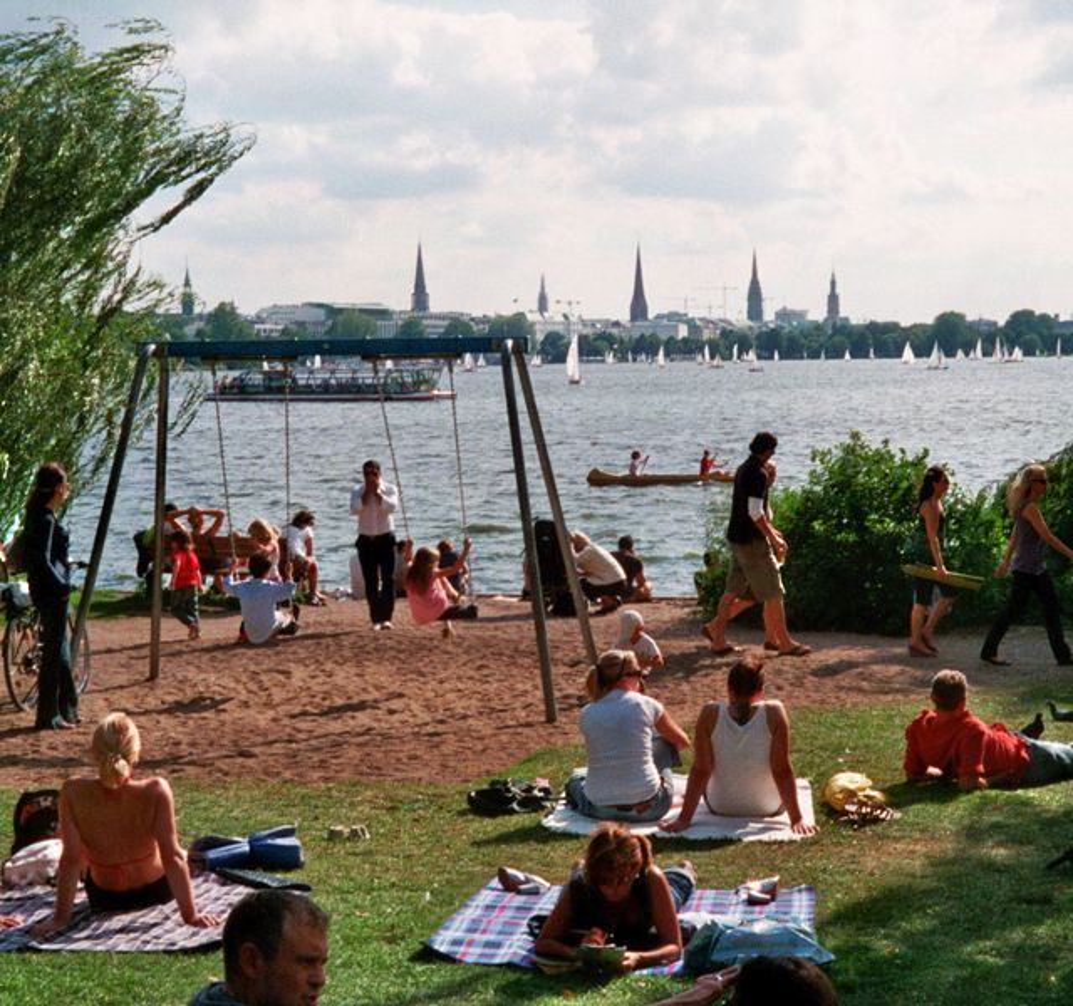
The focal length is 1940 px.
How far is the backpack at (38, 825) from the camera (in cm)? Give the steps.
Opposite edges: (58, 790), (10, 854)
Physical size ≈ 38.4 cm
Apparent size = sqrt((58 - 10)^2 + (854 - 790)^2) = 80 px
Depth = focal length * physical size / apparent size = 1940 * 38.4 / 80 = 931.2 cm
